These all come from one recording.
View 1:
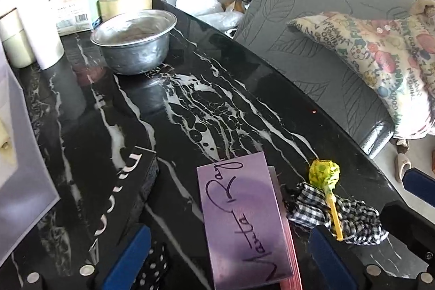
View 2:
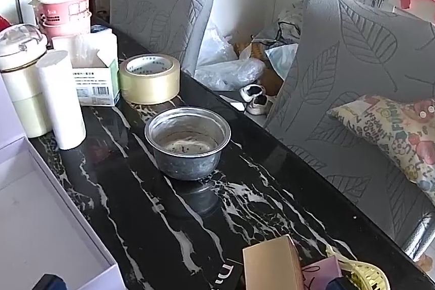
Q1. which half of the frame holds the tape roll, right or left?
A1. left

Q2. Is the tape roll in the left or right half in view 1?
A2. left

